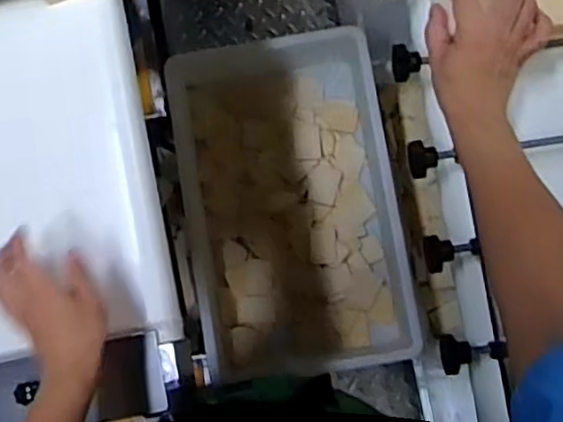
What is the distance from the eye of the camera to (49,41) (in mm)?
757

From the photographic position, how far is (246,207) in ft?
4.572

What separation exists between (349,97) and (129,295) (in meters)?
0.857

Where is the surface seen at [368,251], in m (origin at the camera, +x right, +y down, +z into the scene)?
(0.183, 0.085, 1.389)

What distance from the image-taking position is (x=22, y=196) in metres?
0.765

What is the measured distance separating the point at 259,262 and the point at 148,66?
61.1 centimetres

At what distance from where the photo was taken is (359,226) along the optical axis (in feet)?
4.556

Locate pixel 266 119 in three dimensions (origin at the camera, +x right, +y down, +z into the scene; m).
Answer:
(-0.032, -0.195, 1.398)

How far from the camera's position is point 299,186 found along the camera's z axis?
4.572 feet

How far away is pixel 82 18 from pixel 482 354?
552 millimetres

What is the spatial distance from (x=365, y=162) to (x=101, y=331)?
2.945 feet

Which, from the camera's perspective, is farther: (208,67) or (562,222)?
(208,67)

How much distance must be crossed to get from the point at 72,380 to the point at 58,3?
1.349 feet

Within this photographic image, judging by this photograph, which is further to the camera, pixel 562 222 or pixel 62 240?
pixel 62 240

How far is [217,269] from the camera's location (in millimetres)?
1374

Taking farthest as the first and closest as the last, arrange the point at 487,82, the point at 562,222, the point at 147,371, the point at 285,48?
the point at 285,48
the point at 147,371
the point at 487,82
the point at 562,222

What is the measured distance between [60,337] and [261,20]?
3.906 feet

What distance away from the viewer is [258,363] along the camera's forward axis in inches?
53.02

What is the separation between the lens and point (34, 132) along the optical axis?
2.517 ft

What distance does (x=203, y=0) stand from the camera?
1617 mm

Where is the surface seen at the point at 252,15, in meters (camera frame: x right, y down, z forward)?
(-0.071, -0.477, 1.609)

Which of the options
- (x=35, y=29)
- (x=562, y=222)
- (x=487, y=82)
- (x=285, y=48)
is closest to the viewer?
(x=562, y=222)

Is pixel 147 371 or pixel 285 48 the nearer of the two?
pixel 147 371
